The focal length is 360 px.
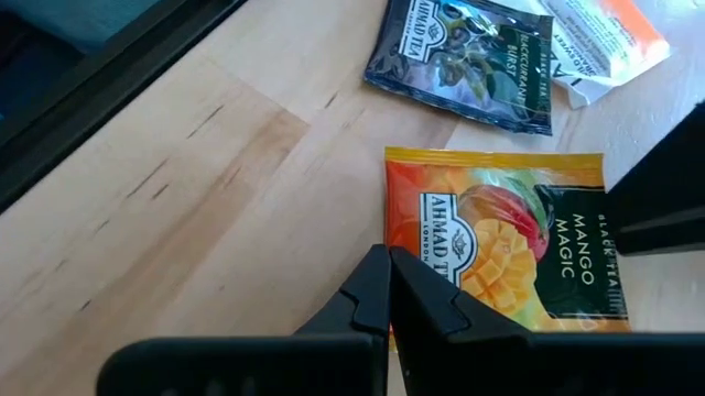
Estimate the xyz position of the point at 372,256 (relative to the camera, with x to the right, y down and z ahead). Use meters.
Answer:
(0.004, 0.015, 0.094)

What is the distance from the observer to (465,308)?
6.7 centimetres

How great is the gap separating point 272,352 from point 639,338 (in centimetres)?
3.7

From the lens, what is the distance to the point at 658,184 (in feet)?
0.347

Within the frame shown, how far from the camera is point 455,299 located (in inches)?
2.78

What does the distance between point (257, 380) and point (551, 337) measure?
3.0 centimetres

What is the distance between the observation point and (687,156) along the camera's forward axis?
101 millimetres

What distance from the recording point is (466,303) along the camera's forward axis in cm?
6.9

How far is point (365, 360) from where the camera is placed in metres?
0.034

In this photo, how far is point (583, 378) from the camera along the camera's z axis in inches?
1.38

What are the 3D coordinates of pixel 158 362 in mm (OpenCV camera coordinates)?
(-19, 16, 34)

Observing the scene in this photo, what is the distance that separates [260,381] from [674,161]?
0.411 feet

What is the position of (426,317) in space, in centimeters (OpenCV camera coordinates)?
(1.3, 2.2, 6.7)

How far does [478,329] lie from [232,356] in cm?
4.2

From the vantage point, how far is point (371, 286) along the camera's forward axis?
76 mm

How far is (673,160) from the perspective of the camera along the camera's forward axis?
0.336ft
